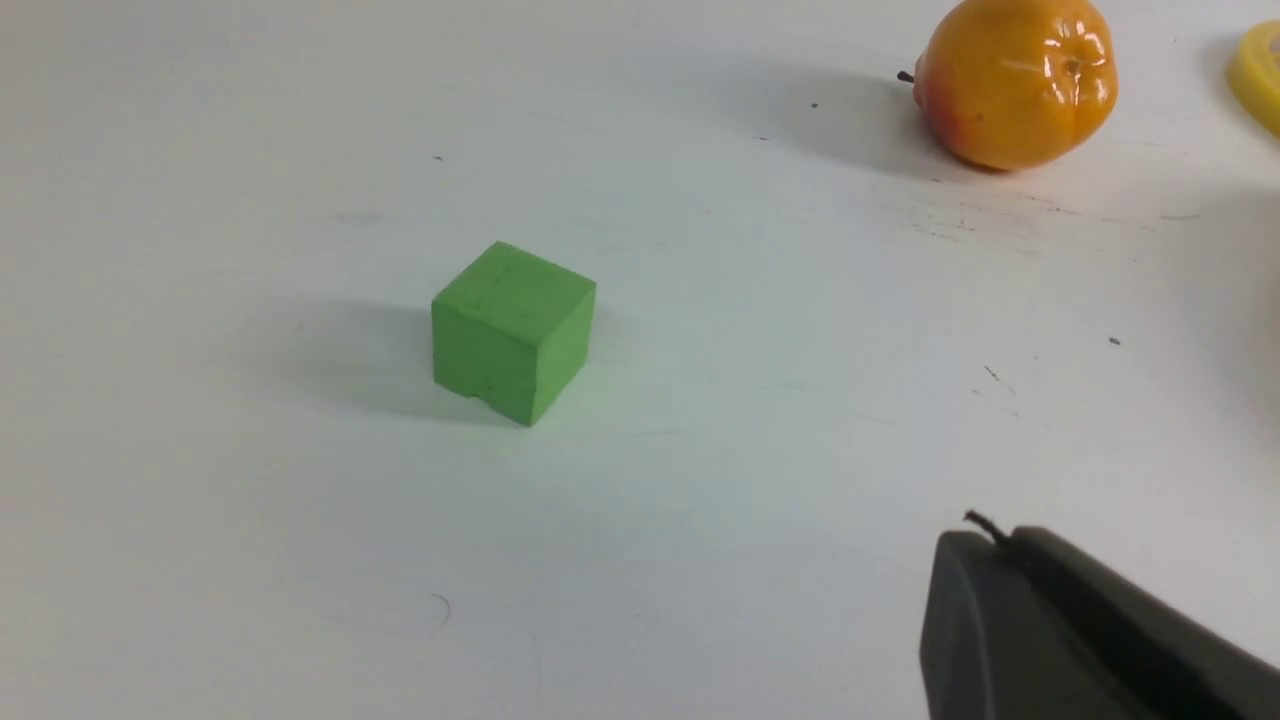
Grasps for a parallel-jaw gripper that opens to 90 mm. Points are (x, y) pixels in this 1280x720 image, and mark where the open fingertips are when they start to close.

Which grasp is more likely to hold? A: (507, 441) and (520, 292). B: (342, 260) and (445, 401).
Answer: A

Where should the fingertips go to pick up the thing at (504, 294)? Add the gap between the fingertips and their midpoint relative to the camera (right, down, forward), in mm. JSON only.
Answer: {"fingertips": [[418, 297], [629, 411]], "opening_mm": 79, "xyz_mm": [-38, -6, 277]}

